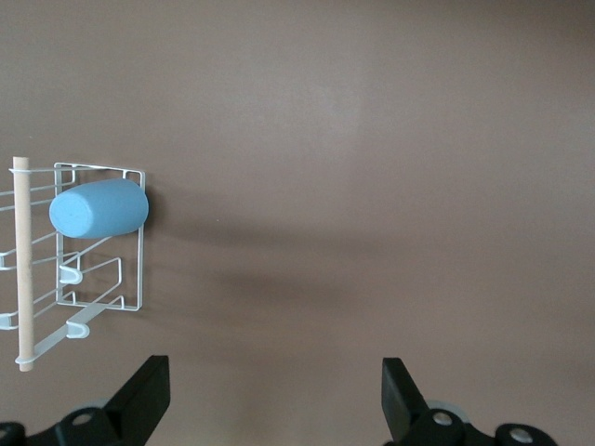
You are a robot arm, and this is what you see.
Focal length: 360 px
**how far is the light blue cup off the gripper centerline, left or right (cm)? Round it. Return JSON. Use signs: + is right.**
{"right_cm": -23}

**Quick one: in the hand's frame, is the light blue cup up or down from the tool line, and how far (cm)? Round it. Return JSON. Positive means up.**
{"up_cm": 6}

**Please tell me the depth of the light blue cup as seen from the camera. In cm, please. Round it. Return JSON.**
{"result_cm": 45}

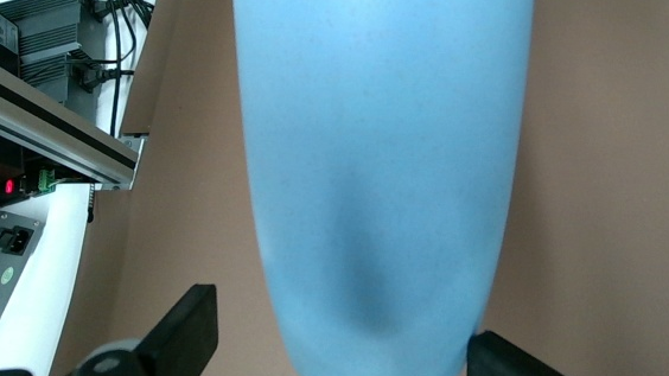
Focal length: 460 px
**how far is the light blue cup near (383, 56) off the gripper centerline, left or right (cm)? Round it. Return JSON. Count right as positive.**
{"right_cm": 1}

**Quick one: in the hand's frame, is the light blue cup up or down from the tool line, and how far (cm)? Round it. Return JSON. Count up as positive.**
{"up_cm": 8}

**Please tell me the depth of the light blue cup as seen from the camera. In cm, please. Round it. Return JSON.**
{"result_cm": 10}

